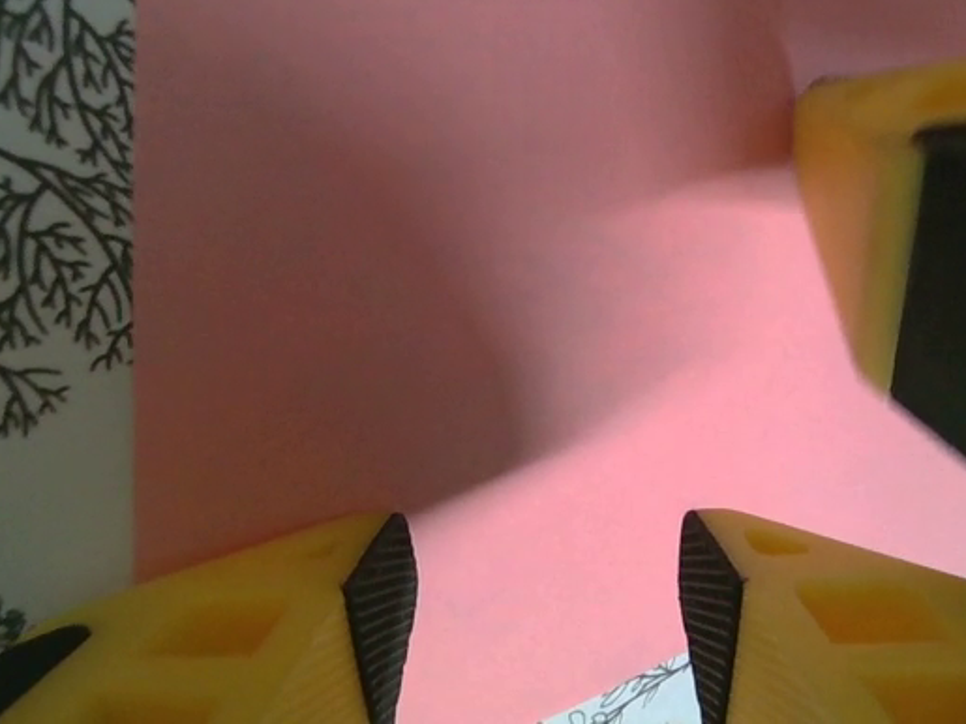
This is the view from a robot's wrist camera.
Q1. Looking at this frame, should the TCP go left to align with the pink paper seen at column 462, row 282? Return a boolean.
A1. True

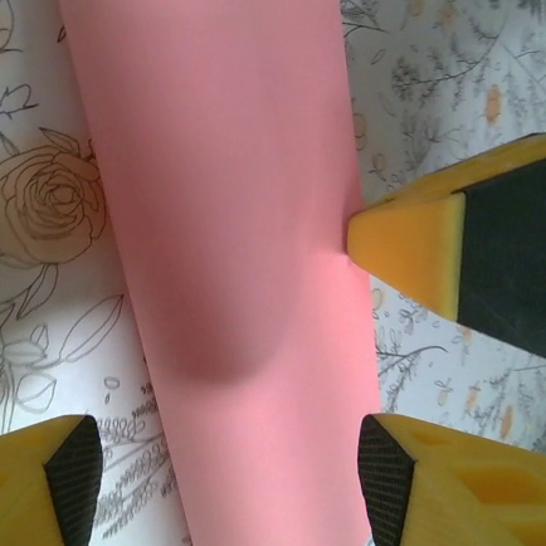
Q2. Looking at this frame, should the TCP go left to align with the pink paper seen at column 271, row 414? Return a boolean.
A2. False

